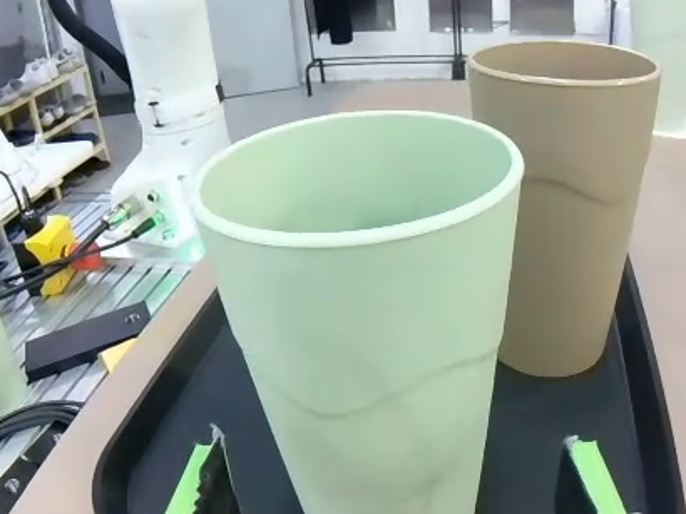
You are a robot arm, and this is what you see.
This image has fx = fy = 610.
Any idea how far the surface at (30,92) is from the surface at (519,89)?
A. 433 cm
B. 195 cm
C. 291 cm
C
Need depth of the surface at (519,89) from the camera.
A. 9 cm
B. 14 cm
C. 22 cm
C
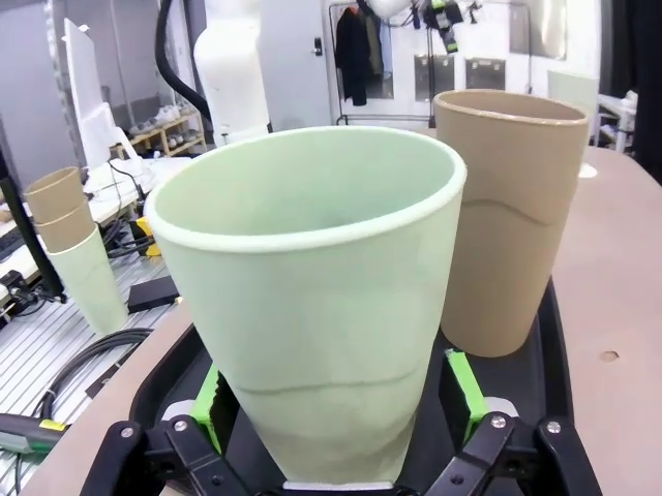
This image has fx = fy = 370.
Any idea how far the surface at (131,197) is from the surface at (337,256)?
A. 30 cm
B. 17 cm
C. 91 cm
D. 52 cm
C
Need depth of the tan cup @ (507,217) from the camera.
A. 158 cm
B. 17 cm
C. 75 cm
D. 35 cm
B
